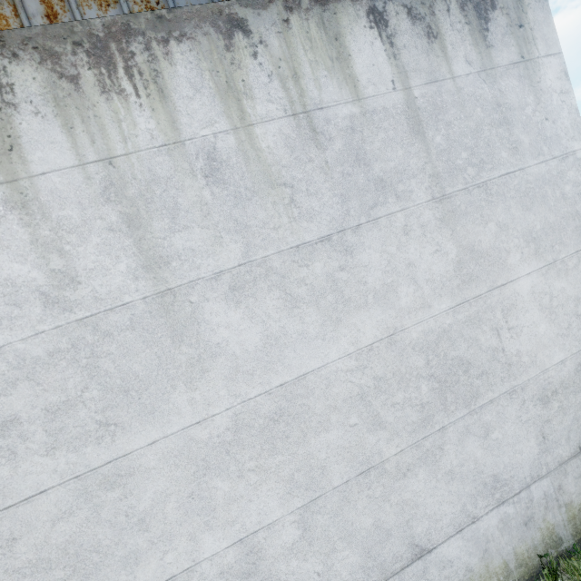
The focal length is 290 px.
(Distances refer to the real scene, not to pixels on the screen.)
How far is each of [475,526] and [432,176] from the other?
448 centimetres

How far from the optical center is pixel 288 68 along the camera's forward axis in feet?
10.6

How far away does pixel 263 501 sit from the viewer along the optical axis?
3.10 m

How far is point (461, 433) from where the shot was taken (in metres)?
3.68

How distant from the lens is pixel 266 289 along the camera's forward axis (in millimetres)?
3145

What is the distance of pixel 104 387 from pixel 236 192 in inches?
91.7

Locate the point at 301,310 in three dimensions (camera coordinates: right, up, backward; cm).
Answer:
(13, -22, -323)

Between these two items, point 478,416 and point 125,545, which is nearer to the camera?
point 125,545

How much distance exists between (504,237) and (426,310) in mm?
1543

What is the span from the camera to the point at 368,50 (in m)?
3.46

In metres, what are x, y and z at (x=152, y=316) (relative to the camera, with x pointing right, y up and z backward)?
(-1.37, -0.26, -2.88)

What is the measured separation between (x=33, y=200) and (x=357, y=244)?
10.6ft

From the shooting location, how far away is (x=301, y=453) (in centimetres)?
321

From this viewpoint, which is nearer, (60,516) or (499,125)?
(60,516)

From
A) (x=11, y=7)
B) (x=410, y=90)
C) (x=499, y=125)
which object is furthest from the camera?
(x=499, y=125)

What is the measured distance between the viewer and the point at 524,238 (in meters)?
3.95

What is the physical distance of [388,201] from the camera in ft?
11.5

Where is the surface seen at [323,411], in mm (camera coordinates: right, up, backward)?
(373, -1363, -3268)

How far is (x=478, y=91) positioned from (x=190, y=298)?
4.50 m

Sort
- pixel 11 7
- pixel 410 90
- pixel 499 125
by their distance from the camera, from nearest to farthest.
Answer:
pixel 11 7 < pixel 410 90 < pixel 499 125

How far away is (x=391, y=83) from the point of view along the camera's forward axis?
11.6 ft

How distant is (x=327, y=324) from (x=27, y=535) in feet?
11.1

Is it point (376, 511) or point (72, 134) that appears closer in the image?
point (72, 134)
